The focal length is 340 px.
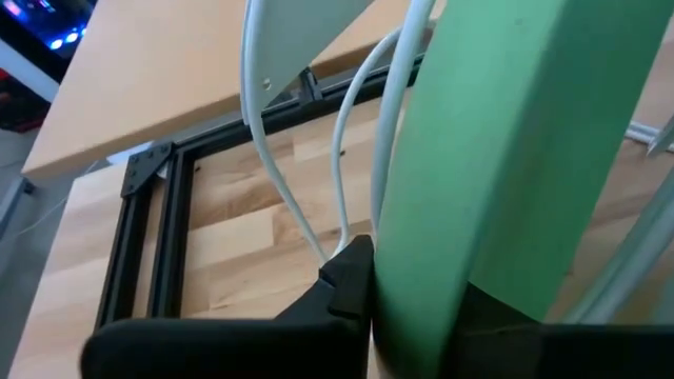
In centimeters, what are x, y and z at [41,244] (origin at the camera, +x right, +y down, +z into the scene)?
(-129.9, 22.7, 146.7)

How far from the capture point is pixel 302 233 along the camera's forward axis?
0.317 metres

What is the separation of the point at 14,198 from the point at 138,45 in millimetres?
1637

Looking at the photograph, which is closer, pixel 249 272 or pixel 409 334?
pixel 409 334

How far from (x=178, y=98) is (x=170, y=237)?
0.245 metres

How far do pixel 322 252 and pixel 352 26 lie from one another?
1.066 feet

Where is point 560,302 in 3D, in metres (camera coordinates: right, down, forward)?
(0.150, 0.075, 0.229)

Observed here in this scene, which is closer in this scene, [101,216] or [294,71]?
[294,71]

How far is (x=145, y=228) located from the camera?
375 millimetres

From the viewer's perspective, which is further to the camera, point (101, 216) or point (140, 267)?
point (101, 216)

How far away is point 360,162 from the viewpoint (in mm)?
338

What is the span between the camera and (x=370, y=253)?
0.090 metres

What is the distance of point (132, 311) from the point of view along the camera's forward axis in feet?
1.072

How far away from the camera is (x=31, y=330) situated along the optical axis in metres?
0.351

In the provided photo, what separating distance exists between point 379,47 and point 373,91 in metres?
0.188

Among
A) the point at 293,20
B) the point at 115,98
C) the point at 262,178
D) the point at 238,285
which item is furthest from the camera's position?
the point at 115,98

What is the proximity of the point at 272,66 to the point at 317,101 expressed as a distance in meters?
0.252

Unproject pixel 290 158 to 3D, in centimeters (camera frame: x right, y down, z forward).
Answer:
(-5.4, -3.7, 36.9)

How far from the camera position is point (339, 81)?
0.398 metres

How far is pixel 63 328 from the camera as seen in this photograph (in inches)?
13.35

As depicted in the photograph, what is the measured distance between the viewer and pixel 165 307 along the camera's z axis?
0.306 metres

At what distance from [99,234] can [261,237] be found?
0.706 feet

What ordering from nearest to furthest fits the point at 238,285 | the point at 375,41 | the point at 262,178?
the point at 238,285, the point at 262,178, the point at 375,41
